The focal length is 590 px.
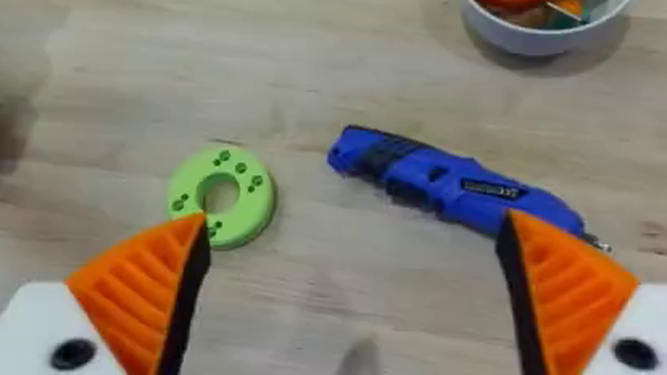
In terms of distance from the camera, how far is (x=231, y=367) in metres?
0.458

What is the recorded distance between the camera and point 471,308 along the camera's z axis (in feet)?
1.495

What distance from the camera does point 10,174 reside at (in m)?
0.547

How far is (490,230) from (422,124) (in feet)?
0.391

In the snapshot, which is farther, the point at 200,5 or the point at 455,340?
the point at 200,5

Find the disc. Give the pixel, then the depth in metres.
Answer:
[221, 197], 0.513 metres

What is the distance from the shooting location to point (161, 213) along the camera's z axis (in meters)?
0.515

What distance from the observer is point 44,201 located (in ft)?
1.747

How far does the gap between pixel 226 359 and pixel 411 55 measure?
1.037ft

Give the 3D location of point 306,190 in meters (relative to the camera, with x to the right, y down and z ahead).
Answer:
(-0.023, 0.003, 0.510)

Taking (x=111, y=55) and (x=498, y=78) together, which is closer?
(x=498, y=78)

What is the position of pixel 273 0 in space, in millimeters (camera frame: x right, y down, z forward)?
(-61, -188, 595)

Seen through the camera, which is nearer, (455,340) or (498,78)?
(455,340)

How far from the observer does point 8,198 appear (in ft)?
1.762

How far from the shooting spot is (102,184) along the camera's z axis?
0.533 meters

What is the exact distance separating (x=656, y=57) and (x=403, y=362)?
1.156ft

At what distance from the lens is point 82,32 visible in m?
0.604

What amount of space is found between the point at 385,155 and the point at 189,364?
22.7 cm
